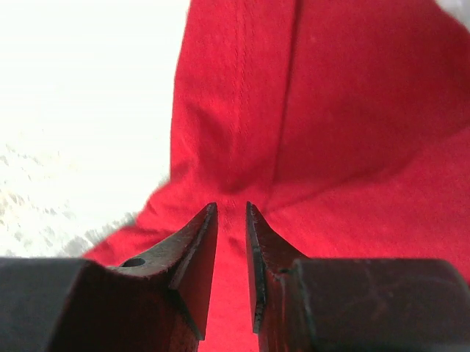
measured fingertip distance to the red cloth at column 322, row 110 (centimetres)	6.7
